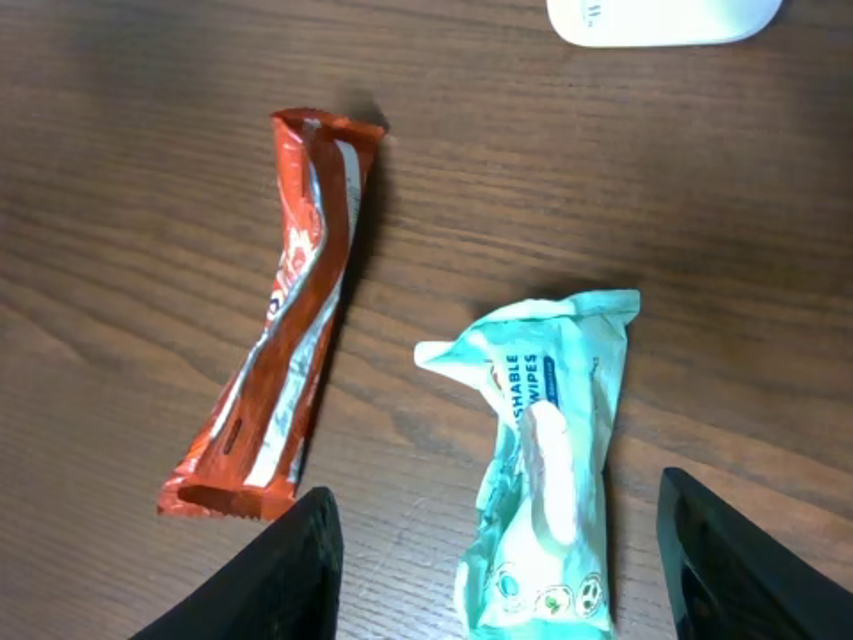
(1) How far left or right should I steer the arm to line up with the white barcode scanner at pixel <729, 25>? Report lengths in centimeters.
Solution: From here, 9.7 cm to the right.
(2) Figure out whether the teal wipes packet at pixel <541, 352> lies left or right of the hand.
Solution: Looks like right.
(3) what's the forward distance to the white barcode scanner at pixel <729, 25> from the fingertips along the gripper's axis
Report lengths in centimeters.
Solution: Around 18.3 cm forward.
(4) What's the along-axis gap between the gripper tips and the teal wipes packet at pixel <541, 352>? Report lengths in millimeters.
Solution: 98 mm or so.
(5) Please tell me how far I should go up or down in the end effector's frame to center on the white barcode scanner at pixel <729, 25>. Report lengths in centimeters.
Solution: The gripper should go 8.2 cm up.
